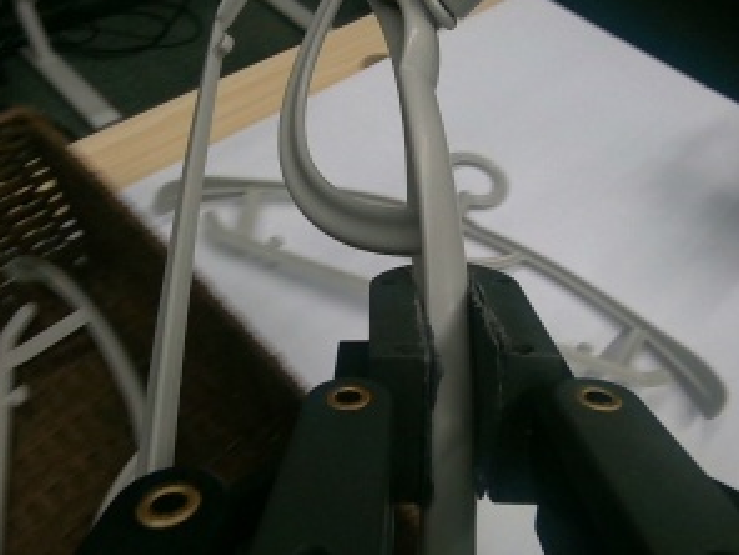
The distance between the lens and the spot at pixel (518,161) is 50 centimetres.
Along the camera's viewing axis, the spot at pixel (725,126) is 56 centimetres out.
From where the picture was taken, the spot at pixel (553,443) is about 7 centimetres away.
Relative to the camera, the spot at pixel (103,193) sits at a depth of 28 centimetres.
The camera's distance to the spot at pixel (71,531) comes out to 28 centimetres.
